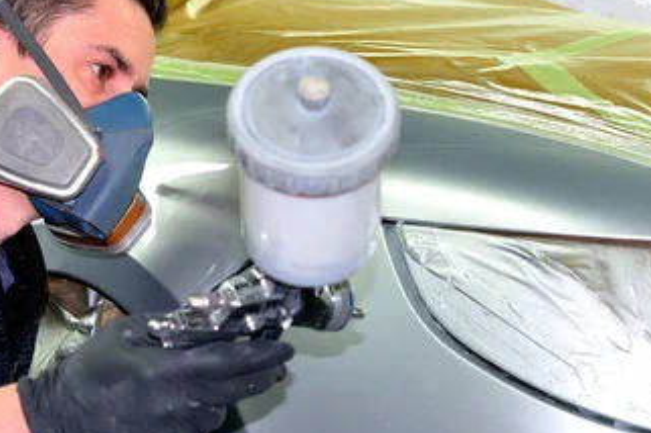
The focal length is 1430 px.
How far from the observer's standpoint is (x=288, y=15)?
6.76ft

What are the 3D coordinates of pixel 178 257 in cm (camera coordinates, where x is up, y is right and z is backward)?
(-4, -16, -152)

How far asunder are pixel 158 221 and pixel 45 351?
0.53 meters

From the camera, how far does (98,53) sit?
63.8 inches

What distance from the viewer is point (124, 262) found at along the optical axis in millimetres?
1545

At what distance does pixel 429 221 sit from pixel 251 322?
34cm

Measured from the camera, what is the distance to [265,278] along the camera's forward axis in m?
1.23

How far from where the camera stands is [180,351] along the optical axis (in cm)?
120

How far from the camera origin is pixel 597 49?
2.00 m

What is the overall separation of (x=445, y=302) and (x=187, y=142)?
0.37 m

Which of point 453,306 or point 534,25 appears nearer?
point 453,306

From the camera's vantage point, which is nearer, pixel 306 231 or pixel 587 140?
pixel 306 231

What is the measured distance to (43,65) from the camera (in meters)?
1.59

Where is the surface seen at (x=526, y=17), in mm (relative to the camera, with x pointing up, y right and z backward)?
(296, 299, -2156)

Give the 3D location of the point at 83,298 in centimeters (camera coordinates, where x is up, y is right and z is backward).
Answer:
(-11, -32, -186)

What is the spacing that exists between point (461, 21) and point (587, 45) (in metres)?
0.18

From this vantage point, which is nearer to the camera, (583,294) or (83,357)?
(83,357)

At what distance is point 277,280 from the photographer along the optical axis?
46.8 inches

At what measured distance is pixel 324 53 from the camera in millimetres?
1097

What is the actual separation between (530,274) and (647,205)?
144 mm

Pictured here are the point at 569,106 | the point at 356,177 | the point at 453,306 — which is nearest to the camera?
the point at 356,177

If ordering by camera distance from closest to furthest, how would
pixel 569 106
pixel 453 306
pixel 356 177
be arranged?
pixel 356 177, pixel 453 306, pixel 569 106

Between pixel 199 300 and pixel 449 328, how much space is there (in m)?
0.33
